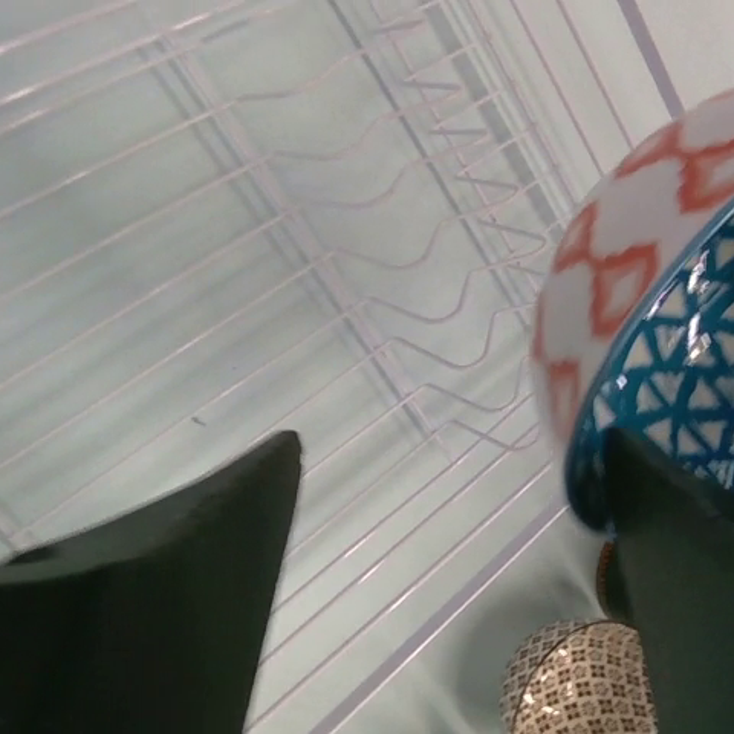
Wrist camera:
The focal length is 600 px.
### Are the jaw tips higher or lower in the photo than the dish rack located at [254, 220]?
lower

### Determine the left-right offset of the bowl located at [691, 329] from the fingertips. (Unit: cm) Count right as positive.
6.5

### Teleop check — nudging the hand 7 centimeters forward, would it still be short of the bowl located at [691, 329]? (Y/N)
N

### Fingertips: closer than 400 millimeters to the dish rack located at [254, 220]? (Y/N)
Y

